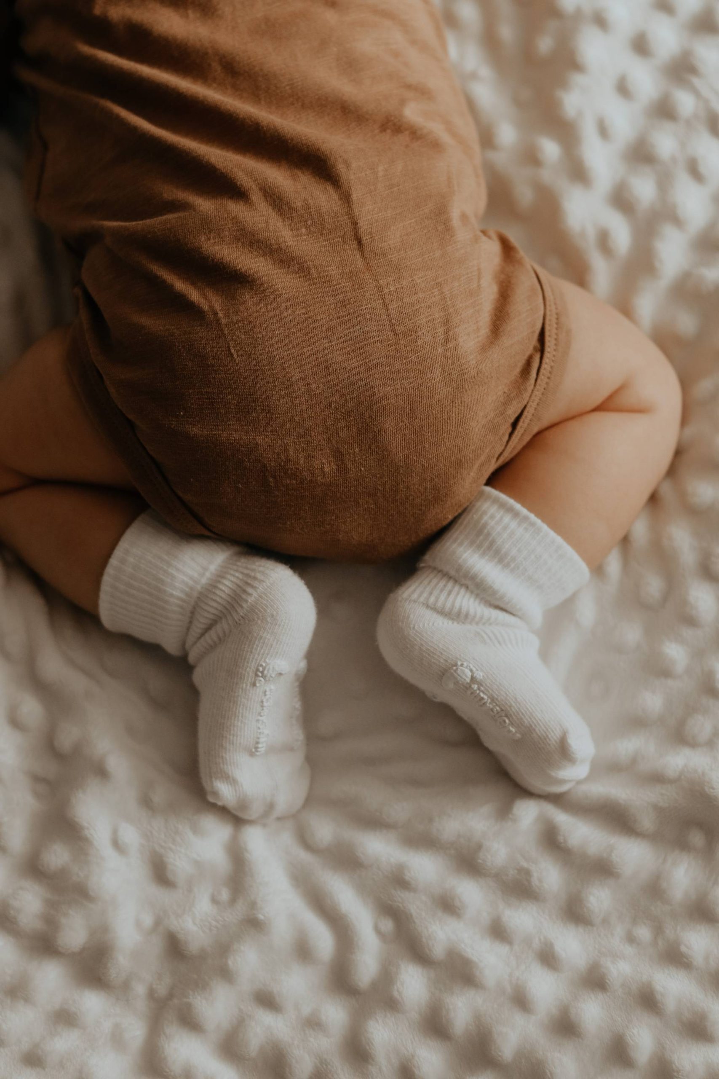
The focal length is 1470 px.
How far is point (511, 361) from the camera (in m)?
0.49
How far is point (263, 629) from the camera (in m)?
0.49
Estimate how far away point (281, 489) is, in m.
0.47
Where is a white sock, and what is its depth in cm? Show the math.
Location: (494, 638)
Opposite edges: (459, 515), (537, 793)
Apparent size = √((537 - 459)² + (793 - 515)²) = 289 px
Actual size ≈ 9.8 cm
Distance = focal length × actual size / apparent size = 1470 × 9.8 / 289 = 49.8 cm
